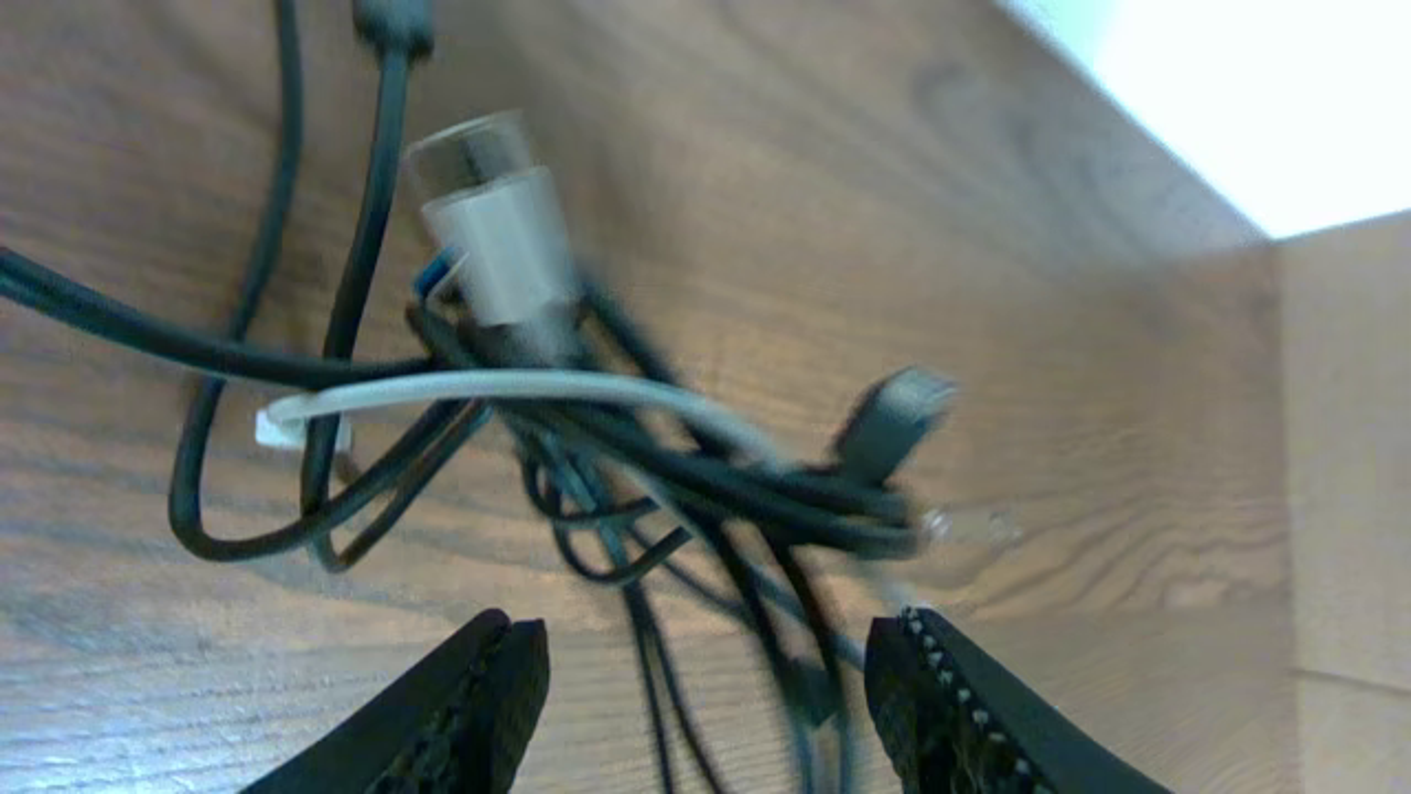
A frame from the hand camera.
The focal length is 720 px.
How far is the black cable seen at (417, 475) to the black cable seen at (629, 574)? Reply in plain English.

The distance is about 7.5cm.

